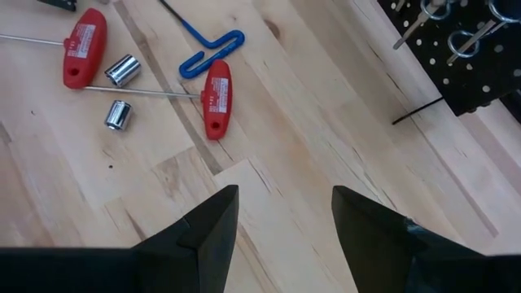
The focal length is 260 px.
To wedge a folded napkin into the gap between the metal shaft at (8, 37) and the blue-ended hex key at (236, 35), which side of the blue-ended hex key at (236, 35) should it go against, from the camera's view: left or right? Left.
Is the metal shaft at (8, 37) lost if only the right half of the frame is kept? Yes.
